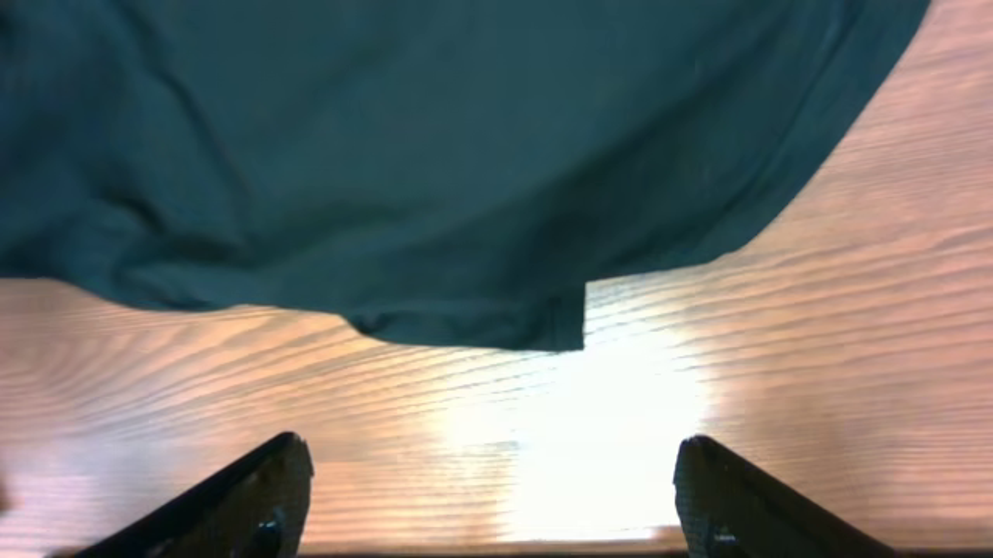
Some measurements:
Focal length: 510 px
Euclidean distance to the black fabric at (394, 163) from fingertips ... 238 millimeters
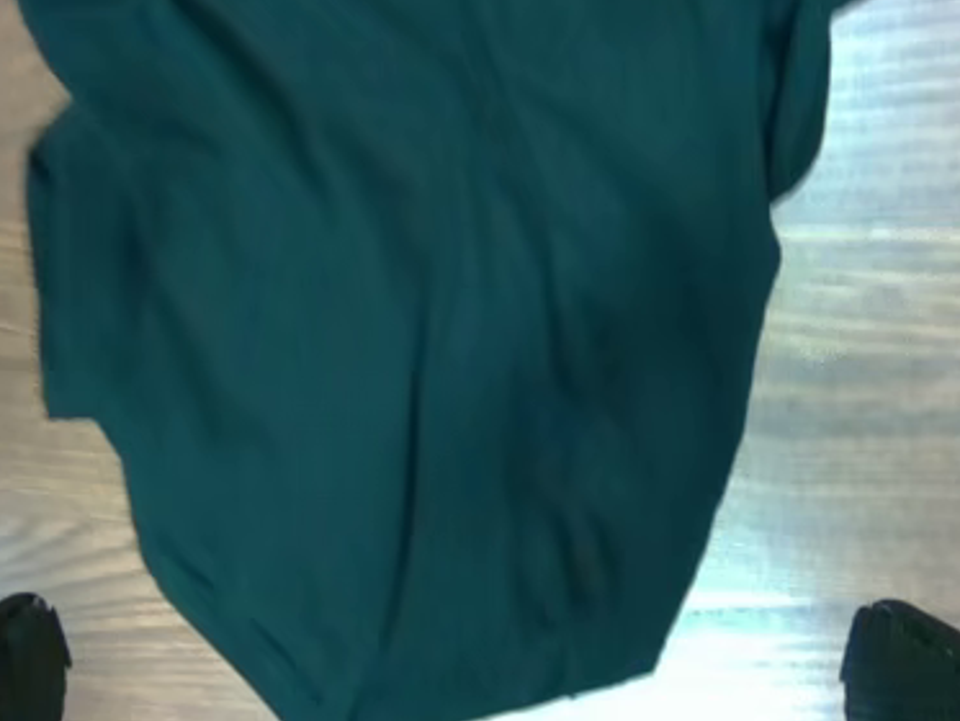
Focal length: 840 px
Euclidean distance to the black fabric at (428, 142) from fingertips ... 310 millimeters
